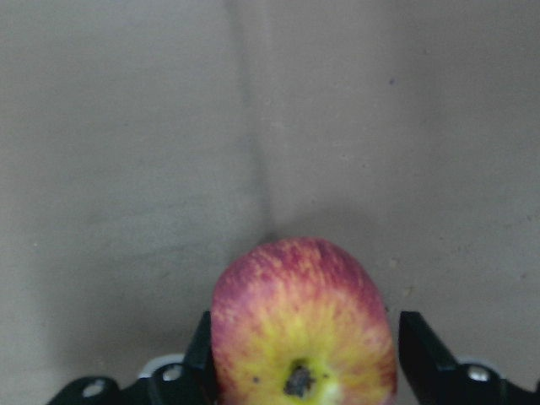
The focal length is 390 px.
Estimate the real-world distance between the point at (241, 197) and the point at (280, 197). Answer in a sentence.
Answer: The straight-line distance between the point at (241, 197) and the point at (280, 197) is 17 millimetres.
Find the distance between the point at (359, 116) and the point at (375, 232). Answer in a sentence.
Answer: distance from the point at (359, 116) to the point at (375, 232) is roughly 50 millimetres
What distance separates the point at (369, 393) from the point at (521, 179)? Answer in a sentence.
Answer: The estimated distance from the point at (521, 179) to the point at (369, 393) is 113 millimetres.
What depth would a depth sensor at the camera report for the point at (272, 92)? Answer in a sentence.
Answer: The range from the camera to the point at (272, 92) is 167 millimetres.
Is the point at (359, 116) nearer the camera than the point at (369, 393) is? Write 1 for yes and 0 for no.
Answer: 0
